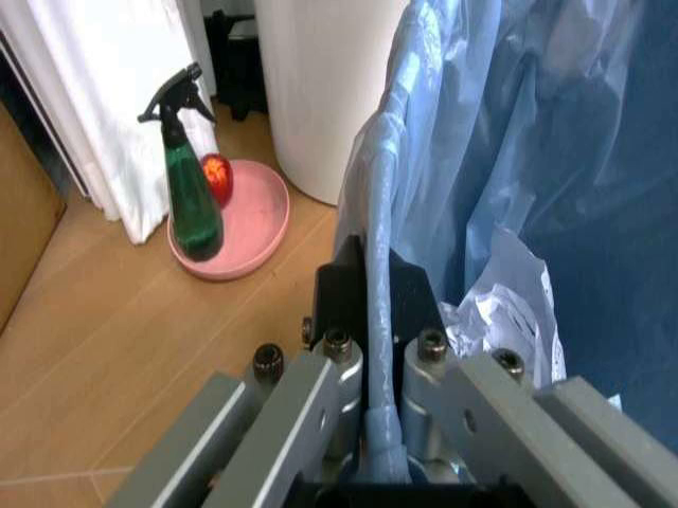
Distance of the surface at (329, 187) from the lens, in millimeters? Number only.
616
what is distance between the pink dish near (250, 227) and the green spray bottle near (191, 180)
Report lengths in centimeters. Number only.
12.6
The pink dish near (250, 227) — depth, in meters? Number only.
0.604
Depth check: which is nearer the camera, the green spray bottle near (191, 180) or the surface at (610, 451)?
surface at (610, 451)
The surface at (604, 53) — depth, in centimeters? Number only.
16.7
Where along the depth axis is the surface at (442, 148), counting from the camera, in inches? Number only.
7.7
